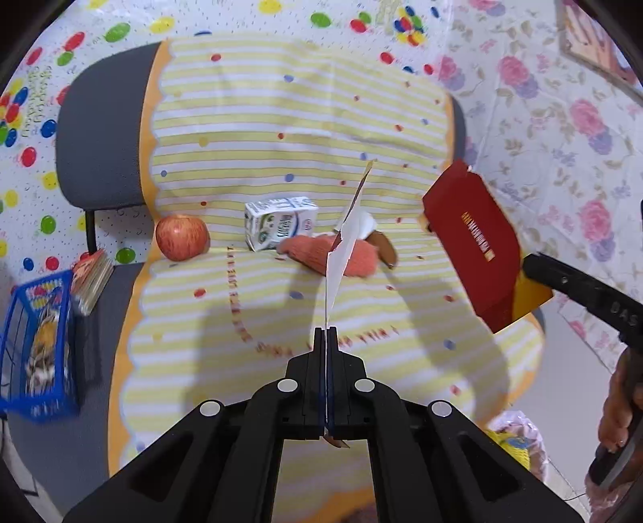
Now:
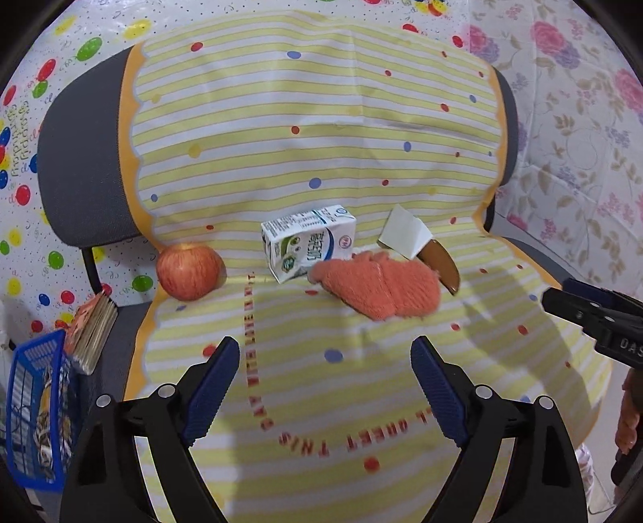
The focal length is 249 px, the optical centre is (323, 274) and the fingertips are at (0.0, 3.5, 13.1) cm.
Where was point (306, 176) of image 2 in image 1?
[283, 171]
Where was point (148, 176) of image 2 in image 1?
[162, 155]
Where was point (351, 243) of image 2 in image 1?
[312, 227]
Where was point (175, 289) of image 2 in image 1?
[171, 249]
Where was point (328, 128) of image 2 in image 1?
[305, 137]
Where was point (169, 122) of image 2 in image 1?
[186, 115]
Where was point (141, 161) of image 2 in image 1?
[158, 142]
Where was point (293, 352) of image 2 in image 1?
[266, 292]
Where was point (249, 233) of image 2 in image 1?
[234, 212]
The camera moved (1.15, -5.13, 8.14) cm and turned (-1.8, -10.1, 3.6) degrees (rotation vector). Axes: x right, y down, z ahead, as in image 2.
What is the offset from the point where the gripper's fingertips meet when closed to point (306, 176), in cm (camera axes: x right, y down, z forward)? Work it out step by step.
In image 1: (283, 171)
Lens distortion: too large to triangulate
Depth: about 26.6 cm
Right of the camera: about -2.0 cm
Down from the camera: about -11.1 cm
Offset = (right, down, depth) - fingertips = (-2.0, -11.1, 26.6) - (0.0, 3.5, 13.1) = (-2.0, -14.6, 13.5) cm
Would the fingertips close on that exact spot? no
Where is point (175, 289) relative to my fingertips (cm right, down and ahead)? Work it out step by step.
In image 1: (171, 249)
Lens distortion: too large to triangulate
Depth: about 24.6 cm
Right of the camera: about -16.9 cm
Down from the camera: about 1.7 cm
Offset = (right, down, depth) - fingertips = (-16.9, 1.7, 24.6) - (0.0, 3.5, 13.1) = (-16.9, -1.8, 11.5) cm
Would the fingertips close on that exact spot? no
